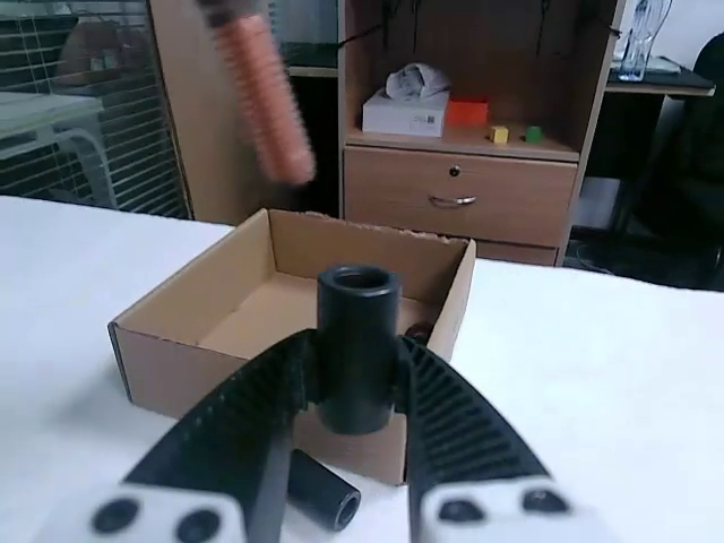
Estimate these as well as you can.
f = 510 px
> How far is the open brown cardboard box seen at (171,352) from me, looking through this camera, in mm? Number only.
243
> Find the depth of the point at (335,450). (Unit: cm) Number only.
24.2
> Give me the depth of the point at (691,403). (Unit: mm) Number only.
276
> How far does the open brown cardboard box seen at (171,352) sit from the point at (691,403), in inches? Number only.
10.7
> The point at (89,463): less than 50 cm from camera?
Yes
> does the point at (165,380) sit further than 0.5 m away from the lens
No
